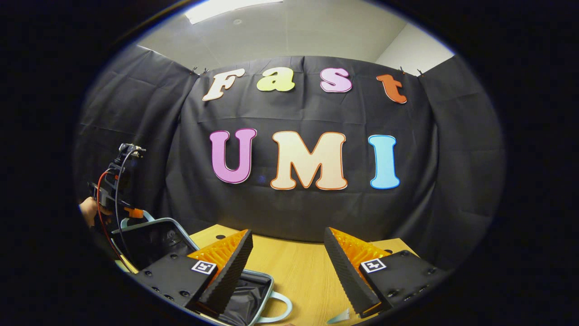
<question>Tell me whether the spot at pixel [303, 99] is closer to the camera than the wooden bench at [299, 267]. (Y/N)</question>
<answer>N.</answer>
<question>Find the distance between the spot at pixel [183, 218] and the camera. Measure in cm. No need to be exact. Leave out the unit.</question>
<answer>77</answer>
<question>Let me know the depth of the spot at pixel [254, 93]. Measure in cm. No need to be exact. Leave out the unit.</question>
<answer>77</answer>
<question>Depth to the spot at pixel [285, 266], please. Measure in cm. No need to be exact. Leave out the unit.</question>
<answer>47</answer>
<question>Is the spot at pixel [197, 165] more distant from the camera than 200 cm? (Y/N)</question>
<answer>N.</answer>
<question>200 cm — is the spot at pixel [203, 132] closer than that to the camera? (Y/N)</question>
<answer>Y.</answer>
